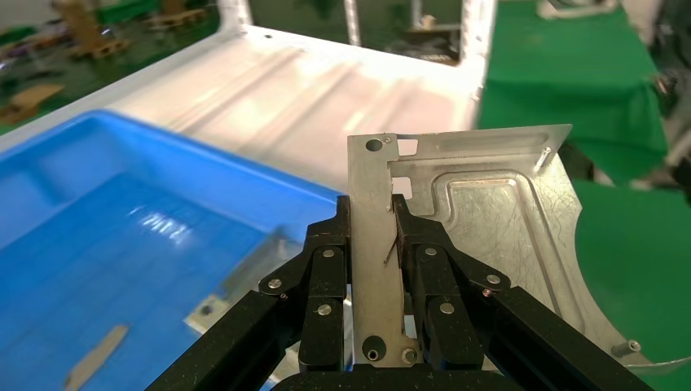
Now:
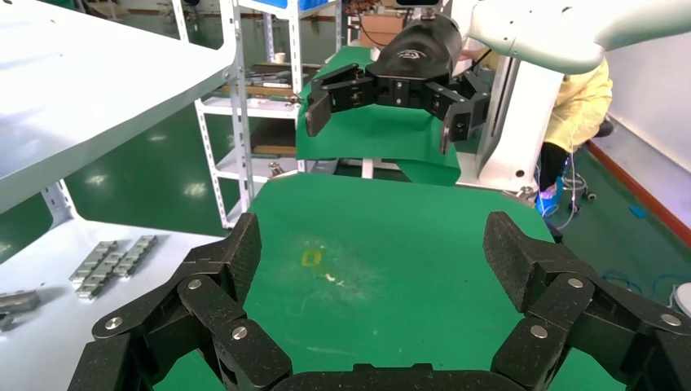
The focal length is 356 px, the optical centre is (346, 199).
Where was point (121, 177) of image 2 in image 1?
hidden
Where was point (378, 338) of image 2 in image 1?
out of view
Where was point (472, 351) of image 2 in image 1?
out of view
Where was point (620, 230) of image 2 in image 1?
out of view
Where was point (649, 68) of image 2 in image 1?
out of view
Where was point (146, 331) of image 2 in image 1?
on the gripper
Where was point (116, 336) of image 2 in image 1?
on the gripper
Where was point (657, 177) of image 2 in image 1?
out of view
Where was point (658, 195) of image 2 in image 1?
out of view
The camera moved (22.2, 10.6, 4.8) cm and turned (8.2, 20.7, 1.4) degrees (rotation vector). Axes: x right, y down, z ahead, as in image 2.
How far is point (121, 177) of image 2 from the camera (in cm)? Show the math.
In image 1: hidden, so can't triangulate
Estimated depth ≈ 221.0 cm
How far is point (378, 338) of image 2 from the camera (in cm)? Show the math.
In image 1: out of view, so can't triangulate
Estimated depth ≈ 45.3 cm
